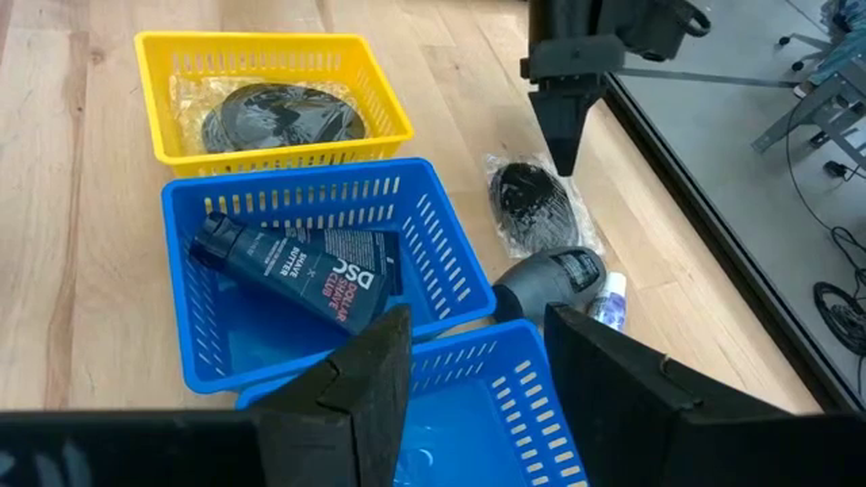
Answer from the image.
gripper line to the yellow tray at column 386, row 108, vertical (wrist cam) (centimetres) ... up 3.8
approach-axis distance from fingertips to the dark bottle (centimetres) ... 10.9
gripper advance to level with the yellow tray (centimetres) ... 23.1
